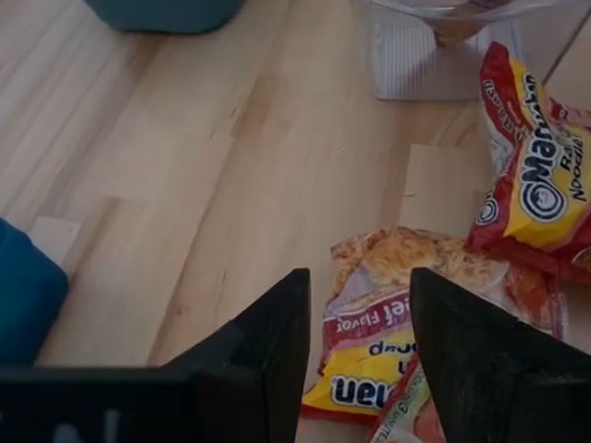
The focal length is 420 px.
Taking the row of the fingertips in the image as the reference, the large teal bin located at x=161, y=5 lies above it.
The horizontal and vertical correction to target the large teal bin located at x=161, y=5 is 16.2 cm left and 10.6 cm up.
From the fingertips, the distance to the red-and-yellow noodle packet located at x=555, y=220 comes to 13.7 cm.
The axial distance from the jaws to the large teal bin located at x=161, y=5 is 32.4 cm.
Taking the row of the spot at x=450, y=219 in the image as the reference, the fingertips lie below it.
